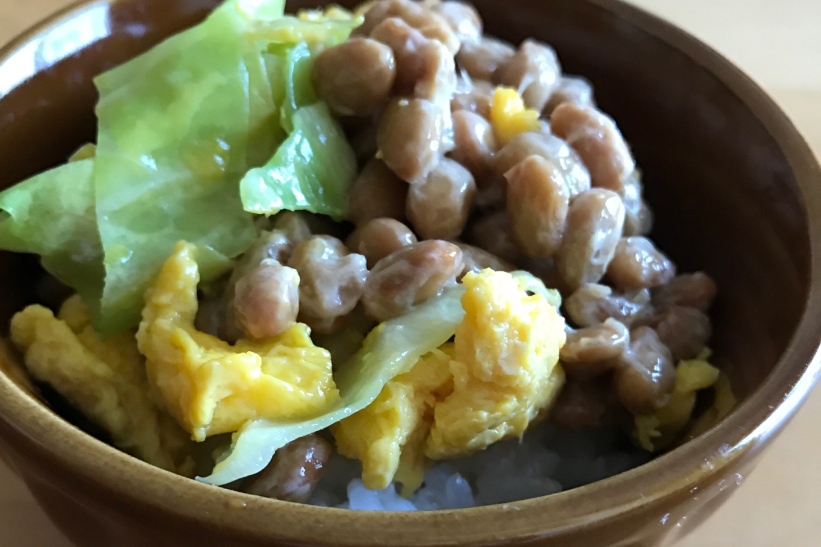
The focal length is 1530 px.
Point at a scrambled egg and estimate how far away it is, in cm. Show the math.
Location: (464, 386)
Opposite edges: (363, 473), (553, 306)
Apparent span = √((553 − 363)² + (473 − 306)²) = 253 px
Actual span ≈ 3.0 cm
Distance from the camera = focal length × actual span ÷ apparent span = 1530 × 3.0 ÷ 253 = 18.1 cm
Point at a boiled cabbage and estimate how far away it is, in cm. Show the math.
Location: (360, 376)
Opposite edges: (198, 478), (527, 271)
Apparent span = √((527 − 198)² + (478 − 271)²) = 389 px
Actual span ≈ 4.6 cm
Distance from the camera = focal length × actual span ÷ apparent span = 1530 × 4.6 ÷ 389 = 18.1 cm
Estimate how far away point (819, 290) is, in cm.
18.0
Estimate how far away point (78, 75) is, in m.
0.210
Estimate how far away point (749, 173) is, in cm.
20.2
